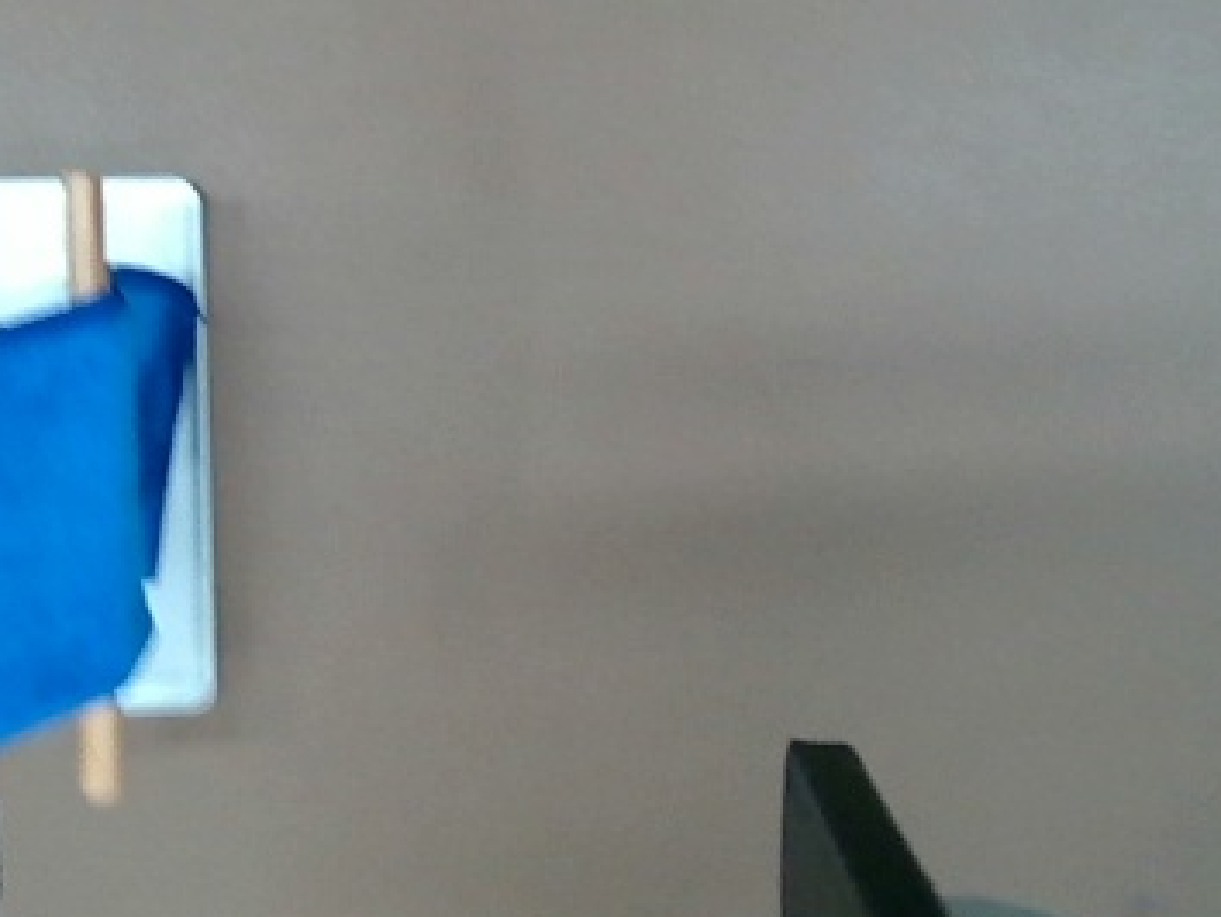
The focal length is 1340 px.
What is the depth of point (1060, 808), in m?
0.65
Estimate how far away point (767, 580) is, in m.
0.64
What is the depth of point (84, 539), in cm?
49.7
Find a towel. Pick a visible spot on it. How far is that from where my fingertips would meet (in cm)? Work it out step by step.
Where the fingertips would meet: pixel (389, 823), depth ~ 16.4 cm
Towel: pixel (43, 415), depth ~ 48.3 cm
Ahead = object depth - fingertip depth = 48.3 - 16.4 = 31.9 cm
Right of the fingertips ~ -14.5 cm
Down from the fingertips ~ -2.7 cm
Straight-line distance = sqrt(ahead**2 + right**2 + down**2) = sqrt(31.9**2 + (-14.5)**2 + (-2.7)**2) = 35.1 cm
